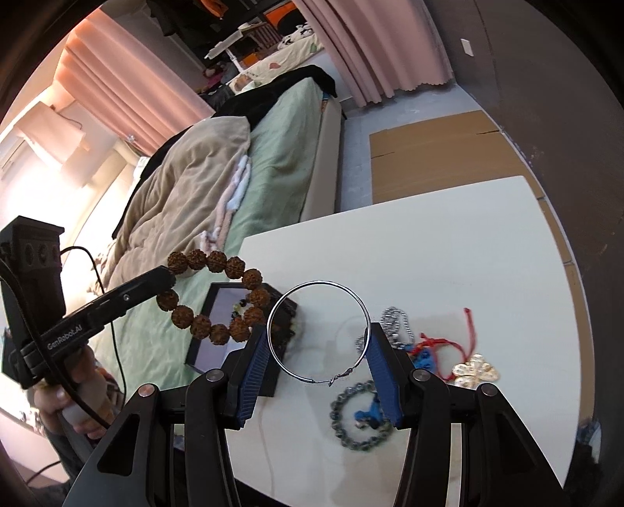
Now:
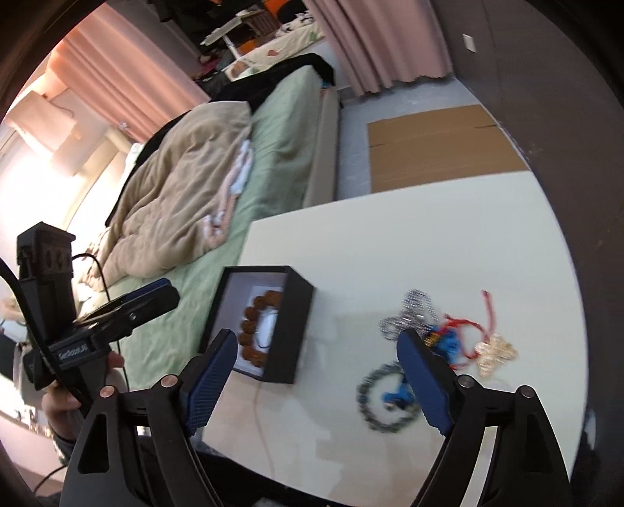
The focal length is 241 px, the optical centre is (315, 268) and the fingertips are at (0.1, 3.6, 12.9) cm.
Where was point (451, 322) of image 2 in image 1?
[427, 341]
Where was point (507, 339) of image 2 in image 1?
[488, 361]
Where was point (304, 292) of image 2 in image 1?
[287, 308]
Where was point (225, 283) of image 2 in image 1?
[214, 298]
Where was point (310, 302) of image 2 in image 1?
[293, 318]
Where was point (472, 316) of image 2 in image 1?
[451, 336]
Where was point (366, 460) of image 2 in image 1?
[338, 476]
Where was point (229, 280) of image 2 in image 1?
[217, 295]
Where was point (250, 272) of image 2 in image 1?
[236, 288]
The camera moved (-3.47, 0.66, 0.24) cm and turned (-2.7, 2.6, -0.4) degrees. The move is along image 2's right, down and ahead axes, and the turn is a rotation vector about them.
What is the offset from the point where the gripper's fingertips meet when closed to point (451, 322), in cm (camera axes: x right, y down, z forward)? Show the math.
Match in image 1: (427, 341)
Lens distortion: too large to triangulate
Depth by eye ≈ 18.3 cm
Right of the camera ≈ 12.0 cm
Down from the camera ≈ 4.7 cm
Offset = (right, down, depth) - fingertips = (12.0, 4.7, 18.3) - (0.1, 3.6, 12.9) = (11.9, 1.1, 5.4) cm
Would closing now pinch that exact spot? no
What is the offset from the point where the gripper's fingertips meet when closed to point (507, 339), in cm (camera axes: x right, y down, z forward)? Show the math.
Match in image 1: (488, 361)
Lens distortion: too large to triangulate
Depth by eye ≈ 15.5 cm
Right of the camera ≈ 17.0 cm
Down from the camera ≈ 6.3 cm
Offset = (right, down, depth) - fingertips = (17.0, 6.3, 15.5) - (0.1, 3.6, 12.9) = (16.9, 2.7, 2.6) cm
Would closing now pinch that exact spot? no
